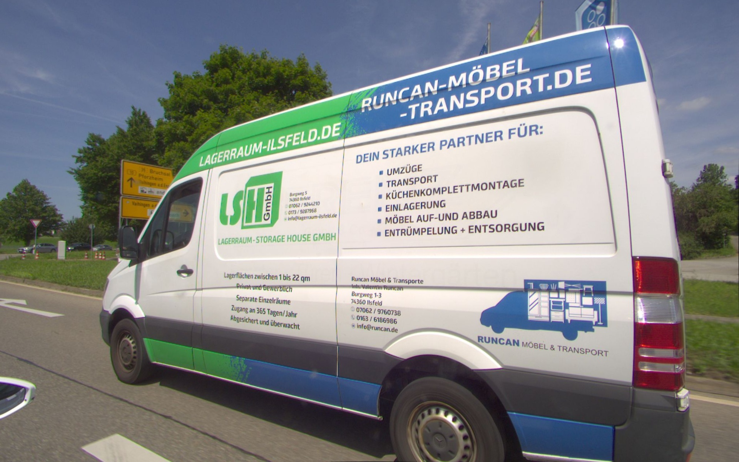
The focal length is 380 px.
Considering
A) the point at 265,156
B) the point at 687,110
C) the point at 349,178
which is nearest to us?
the point at 687,110

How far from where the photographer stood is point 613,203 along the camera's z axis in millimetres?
1821

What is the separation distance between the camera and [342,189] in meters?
2.71

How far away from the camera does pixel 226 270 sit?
3.21 m

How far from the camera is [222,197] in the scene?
11.4 feet

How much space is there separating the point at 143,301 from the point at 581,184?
13.4 ft

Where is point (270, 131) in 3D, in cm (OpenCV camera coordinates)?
(-84, -87, 320)

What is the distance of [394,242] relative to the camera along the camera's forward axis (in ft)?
7.96

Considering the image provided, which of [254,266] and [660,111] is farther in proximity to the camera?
[254,266]

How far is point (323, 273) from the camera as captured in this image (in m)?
2.65

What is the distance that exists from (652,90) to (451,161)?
1014mm

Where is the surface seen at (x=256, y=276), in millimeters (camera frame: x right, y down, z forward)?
(-903, 297, 3016)

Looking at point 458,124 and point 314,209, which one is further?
point 314,209

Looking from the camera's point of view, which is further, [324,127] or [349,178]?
[324,127]

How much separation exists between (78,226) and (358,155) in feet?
297

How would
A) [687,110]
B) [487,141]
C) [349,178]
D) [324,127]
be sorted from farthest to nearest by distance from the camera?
1. [324,127]
2. [349,178]
3. [487,141]
4. [687,110]

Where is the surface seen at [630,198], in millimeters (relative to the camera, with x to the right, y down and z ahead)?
(1238, -179, 1796)

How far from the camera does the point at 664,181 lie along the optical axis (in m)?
1.74

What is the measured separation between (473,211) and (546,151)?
0.49m

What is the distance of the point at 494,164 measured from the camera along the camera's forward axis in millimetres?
2175

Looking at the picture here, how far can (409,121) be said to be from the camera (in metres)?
2.49

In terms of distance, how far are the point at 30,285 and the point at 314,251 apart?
1580cm

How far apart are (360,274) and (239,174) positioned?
155 centimetres
